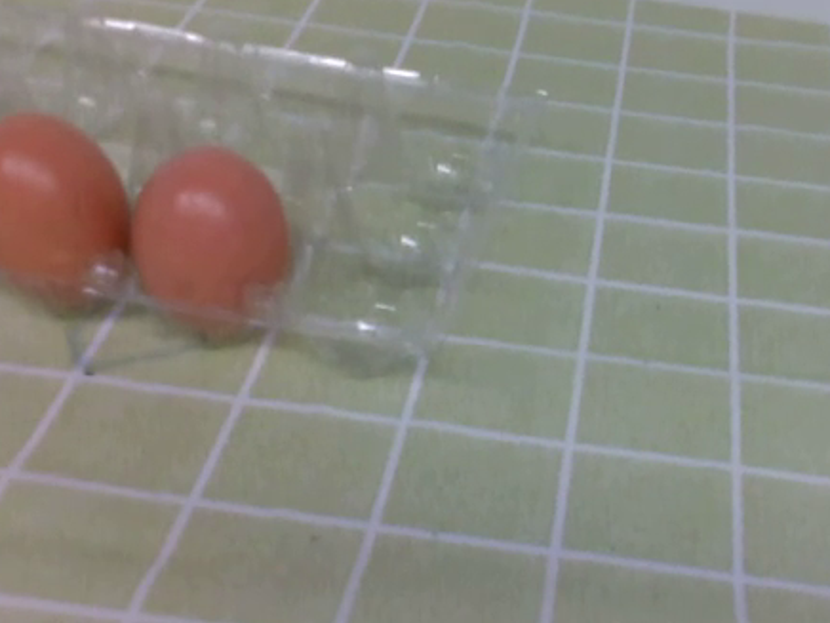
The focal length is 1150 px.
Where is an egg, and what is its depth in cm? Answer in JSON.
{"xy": [210, 221], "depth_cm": 32.6}
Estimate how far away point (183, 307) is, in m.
0.34
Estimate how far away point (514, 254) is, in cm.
40.2
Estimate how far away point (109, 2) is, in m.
0.52
